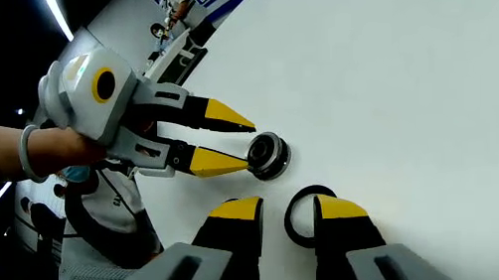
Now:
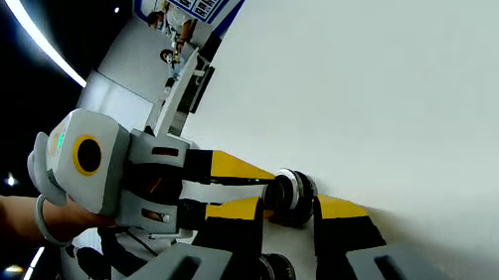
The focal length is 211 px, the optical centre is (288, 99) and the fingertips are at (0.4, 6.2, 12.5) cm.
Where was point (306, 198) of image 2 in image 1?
[281, 157]
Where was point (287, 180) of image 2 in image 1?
[271, 140]
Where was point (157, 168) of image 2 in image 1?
[158, 108]
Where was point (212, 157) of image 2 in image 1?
[207, 104]
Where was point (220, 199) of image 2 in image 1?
[207, 144]
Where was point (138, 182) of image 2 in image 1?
[136, 121]
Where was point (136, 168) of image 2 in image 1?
[138, 107]
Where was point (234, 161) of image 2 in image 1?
[225, 109]
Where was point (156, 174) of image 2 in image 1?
[155, 115]
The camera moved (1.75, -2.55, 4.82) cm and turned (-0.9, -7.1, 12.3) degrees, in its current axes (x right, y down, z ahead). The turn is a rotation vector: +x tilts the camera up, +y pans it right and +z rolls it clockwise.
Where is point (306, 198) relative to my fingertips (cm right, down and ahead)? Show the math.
In image 1: (281, 157)
Lens distortion: too large to triangulate
Depth ≈ 12.8 cm
Right of the camera ≈ 1.2 cm
Down from the camera ≈ 6.6 cm
Offset = (right, down, depth) - fingertips = (1.2, 6.6, 12.8) - (0.4, 6.2, 12.5) = (0.8, 0.4, 0.3) cm
Between the fingers? yes
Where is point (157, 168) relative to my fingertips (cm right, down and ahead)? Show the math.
In image 1: (158, 108)
Lens distortion: too large to triangulate
Depth ≈ 14.0 cm
Right of the camera ≈ -10.6 cm
Down from the camera ≈ 5.6 cm
Offset = (right, down, depth) - fingertips = (-10.6, 5.6, 14.0) - (0.4, 6.2, 12.5) = (-11.0, -0.6, 1.5) cm
Between the fingers? no
